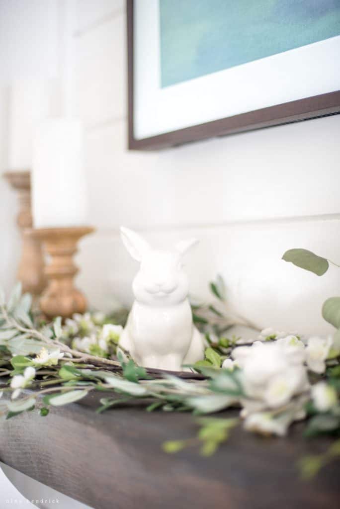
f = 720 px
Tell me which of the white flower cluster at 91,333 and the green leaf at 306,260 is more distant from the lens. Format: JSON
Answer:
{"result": "white flower cluster"}
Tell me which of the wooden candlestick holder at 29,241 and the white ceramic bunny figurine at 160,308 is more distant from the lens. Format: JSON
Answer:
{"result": "wooden candlestick holder"}
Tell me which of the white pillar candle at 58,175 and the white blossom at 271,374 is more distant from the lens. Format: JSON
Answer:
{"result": "white pillar candle"}
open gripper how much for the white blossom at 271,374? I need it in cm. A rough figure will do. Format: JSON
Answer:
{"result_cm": 7}
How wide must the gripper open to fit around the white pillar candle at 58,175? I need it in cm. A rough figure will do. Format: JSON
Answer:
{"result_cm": 7}
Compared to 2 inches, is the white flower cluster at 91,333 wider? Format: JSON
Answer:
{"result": true}
